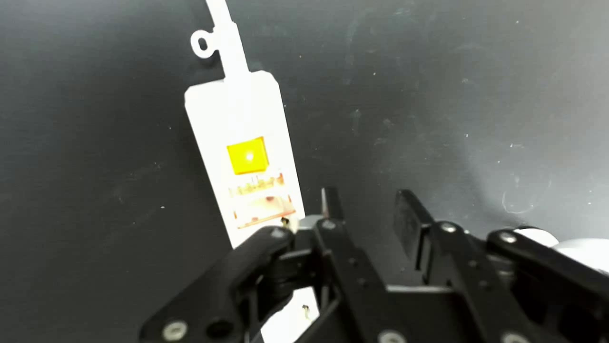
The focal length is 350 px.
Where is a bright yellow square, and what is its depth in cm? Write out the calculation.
Position in the image: (248, 151)
Edges: (244, 141), (253, 172)
Apparent span = sqrt((253 - 244)^2 + (172 - 141)^2) = 32 px
Real span: about 1.8 cm
Distance from the camera = focal length * real span / apparent span = 350 * 1.8 / 32 = 19.7 cm
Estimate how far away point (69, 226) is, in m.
0.224
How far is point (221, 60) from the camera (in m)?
0.207
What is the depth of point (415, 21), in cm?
22.9
